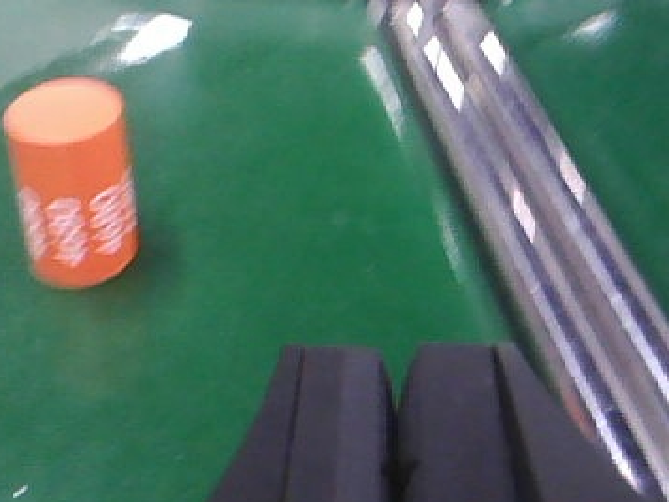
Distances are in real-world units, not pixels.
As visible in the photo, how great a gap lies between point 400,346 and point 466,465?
310 millimetres

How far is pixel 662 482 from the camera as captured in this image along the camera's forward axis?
0.359 meters

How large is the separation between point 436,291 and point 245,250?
9.2 cm

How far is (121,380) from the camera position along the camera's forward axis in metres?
0.385

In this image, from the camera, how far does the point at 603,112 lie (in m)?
0.545

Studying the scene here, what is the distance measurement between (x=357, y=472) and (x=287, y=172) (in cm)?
40.3

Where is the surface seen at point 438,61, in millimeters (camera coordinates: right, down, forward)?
(65, -120, 580)

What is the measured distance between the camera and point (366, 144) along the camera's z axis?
511 millimetres

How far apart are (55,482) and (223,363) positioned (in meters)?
0.077

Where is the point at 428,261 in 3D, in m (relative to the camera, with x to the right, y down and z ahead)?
(0.045, 0.005, 0.444)

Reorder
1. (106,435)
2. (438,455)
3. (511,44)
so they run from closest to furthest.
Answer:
(438,455), (106,435), (511,44)

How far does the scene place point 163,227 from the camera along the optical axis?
0.453 m

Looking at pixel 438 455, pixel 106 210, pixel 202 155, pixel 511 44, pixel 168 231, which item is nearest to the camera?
pixel 438 455

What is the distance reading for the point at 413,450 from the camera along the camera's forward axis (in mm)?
97

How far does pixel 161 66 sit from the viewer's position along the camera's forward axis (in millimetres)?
559

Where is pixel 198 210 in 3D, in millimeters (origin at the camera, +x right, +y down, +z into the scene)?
(-66, -20, 463)

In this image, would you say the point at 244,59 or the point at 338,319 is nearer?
the point at 338,319

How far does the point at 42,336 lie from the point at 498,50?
338mm

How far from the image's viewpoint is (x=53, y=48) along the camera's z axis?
570 millimetres

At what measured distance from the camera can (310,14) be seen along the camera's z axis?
24.22 inches

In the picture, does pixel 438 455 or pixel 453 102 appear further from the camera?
pixel 453 102

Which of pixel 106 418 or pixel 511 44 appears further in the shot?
pixel 511 44

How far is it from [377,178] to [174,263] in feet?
0.387
